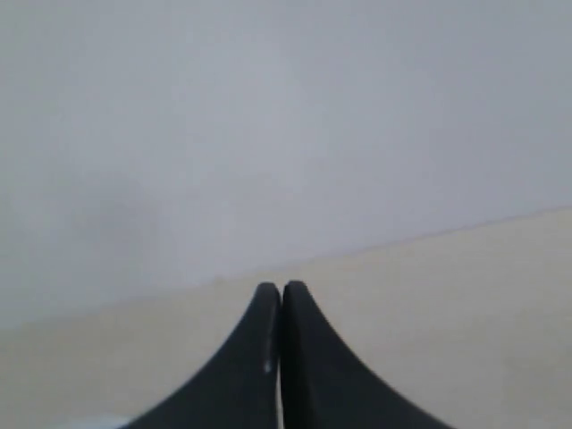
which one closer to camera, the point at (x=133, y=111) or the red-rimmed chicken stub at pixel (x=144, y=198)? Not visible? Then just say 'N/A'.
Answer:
N/A
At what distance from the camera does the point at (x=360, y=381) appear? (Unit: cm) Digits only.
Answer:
7.2
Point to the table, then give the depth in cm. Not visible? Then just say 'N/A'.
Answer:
(x=465, y=296), 52.7 cm
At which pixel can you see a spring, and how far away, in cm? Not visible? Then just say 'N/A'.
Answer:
N/A
